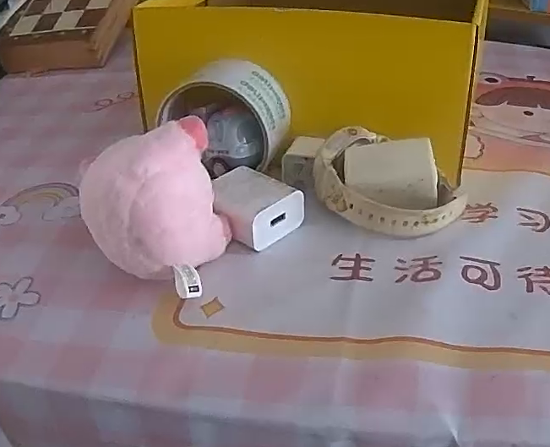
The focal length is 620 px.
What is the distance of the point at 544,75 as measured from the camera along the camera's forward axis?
0.618 m

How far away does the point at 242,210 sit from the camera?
36.7 centimetres

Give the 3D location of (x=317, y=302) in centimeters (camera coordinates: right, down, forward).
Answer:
(2.2, 4.2, 33.5)

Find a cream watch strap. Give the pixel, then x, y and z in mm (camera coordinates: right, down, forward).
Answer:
(392,212), at (68, -7, 366)

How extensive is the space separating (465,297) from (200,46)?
9.53 inches

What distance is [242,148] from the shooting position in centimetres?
40.6

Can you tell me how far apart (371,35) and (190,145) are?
0.137 metres

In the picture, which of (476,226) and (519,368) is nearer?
(519,368)

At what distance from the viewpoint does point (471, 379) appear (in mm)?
281

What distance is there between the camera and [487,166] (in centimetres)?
45.0

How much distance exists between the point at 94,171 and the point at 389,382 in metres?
0.205

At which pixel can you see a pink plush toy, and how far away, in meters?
(147, 212), 0.321 meters

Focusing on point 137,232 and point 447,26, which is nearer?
point 137,232

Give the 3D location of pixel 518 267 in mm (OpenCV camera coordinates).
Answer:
(141, 24, 349)

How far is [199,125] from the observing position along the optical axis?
0.343 metres

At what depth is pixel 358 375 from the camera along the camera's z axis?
11.35 inches

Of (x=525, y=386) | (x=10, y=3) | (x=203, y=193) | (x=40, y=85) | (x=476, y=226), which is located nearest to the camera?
(x=525, y=386)

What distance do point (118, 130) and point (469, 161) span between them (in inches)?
11.62

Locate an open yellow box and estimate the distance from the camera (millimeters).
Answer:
(307, 73), 409 millimeters

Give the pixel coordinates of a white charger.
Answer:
[264, 215]

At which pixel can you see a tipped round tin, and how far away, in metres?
(238,98), 0.414 metres

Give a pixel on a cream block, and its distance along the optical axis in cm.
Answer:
(392, 169), 37.1 cm

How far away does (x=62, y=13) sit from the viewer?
0.686 meters
